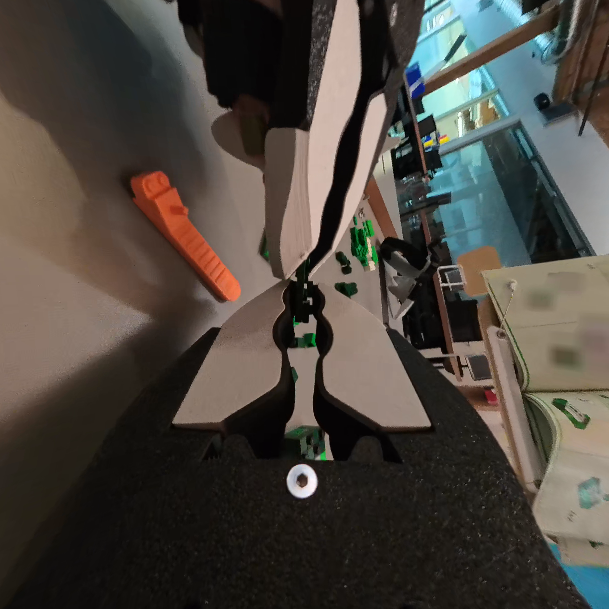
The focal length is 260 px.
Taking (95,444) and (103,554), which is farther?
(95,444)

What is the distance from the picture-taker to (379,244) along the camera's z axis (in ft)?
1.87

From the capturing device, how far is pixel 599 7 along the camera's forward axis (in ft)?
10.40

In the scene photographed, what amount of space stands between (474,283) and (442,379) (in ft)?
6.58

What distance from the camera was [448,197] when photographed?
336.9cm

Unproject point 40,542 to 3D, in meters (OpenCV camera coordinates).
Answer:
(-0.075, 0.067, 0.072)

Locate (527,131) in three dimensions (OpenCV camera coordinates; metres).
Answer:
(3.671, -2.842, 4.204)

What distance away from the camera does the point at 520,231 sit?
379.9 cm

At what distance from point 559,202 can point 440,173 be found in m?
1.99

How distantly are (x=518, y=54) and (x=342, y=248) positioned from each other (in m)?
7.10

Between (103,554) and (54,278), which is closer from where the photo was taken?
(103,554)

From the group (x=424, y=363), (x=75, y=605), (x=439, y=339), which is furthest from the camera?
(x=439, y=339)

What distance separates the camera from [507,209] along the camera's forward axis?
4.02 metres

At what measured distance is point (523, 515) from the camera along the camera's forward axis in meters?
0.05

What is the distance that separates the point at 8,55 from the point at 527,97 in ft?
22.15

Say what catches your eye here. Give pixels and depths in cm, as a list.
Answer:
- ribbed orange brick separator (184, 230): 12.6 cm

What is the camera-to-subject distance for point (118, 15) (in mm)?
124

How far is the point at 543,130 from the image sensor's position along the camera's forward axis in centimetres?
406.9
